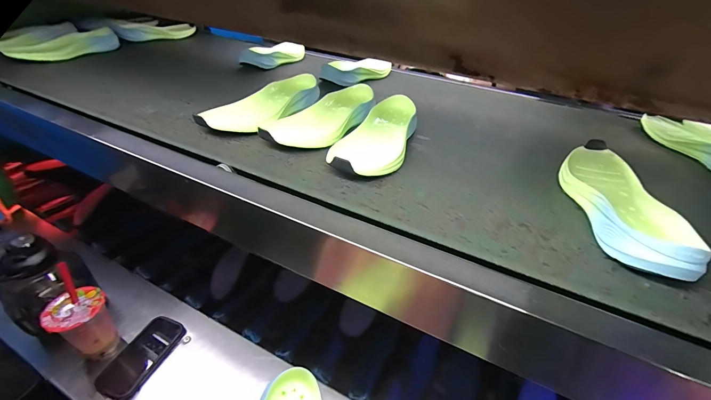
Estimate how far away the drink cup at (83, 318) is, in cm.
58.7
